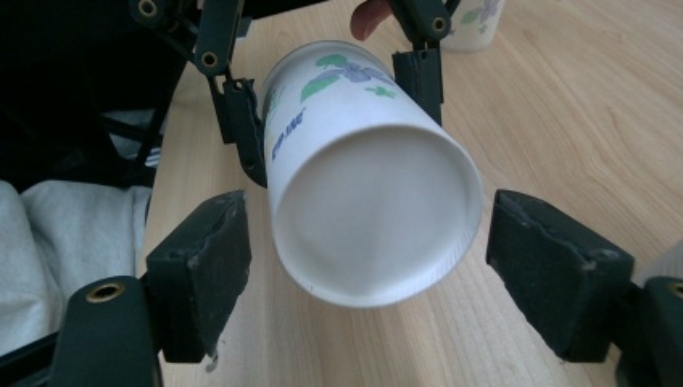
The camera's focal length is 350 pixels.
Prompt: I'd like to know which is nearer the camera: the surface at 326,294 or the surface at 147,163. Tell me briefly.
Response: the surface at 326,294

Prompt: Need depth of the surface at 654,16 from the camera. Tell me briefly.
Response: Approximately 30.6 centimetres.

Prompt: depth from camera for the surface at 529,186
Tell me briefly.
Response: I'd say 22.5 centimetres.

